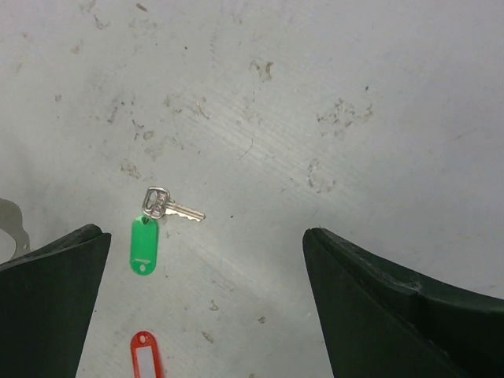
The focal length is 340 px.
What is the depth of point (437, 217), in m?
0.223
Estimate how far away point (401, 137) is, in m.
0.232
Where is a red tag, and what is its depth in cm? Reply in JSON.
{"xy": [145, 338], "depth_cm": 27.4}
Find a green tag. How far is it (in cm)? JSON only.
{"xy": [145, 226], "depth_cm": 27.9}
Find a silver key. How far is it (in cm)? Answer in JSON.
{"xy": [158, 205], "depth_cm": 27.8}
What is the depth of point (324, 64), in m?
0.248
